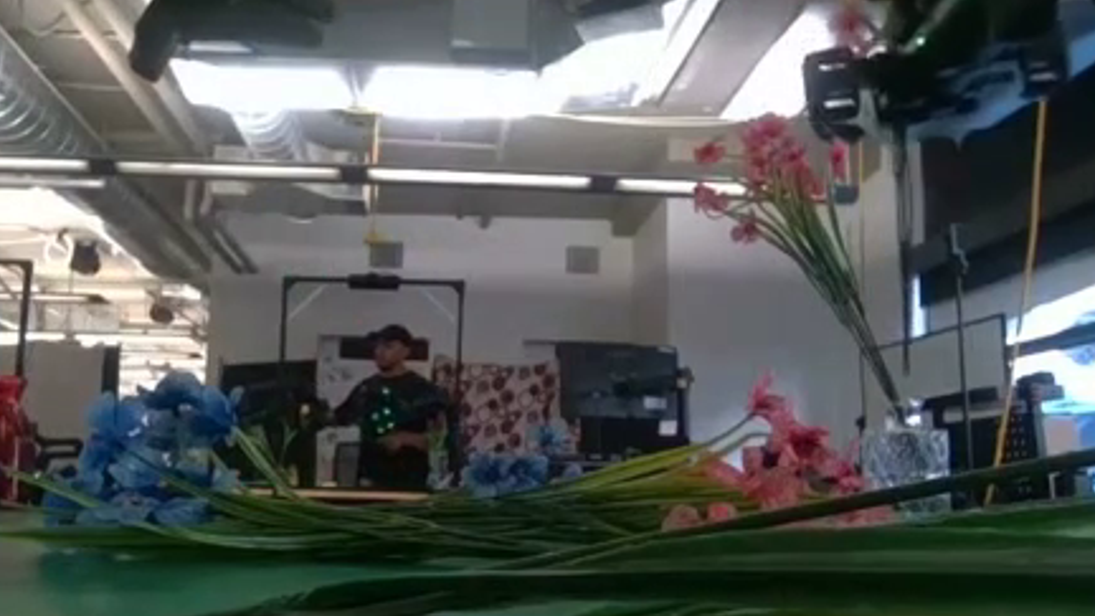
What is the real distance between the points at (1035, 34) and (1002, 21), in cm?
2.1
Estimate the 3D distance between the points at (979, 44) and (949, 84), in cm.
5.3
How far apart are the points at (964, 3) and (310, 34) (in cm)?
40.5
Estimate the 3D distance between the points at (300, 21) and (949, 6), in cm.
41.2
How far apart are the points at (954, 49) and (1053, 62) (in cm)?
10.9
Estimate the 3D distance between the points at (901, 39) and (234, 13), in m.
0.48
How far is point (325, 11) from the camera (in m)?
0.47
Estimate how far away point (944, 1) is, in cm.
53.9
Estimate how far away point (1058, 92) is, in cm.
60.7
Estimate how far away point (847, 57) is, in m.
0.62
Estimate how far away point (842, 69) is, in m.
0.62
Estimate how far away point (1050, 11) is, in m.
0.48
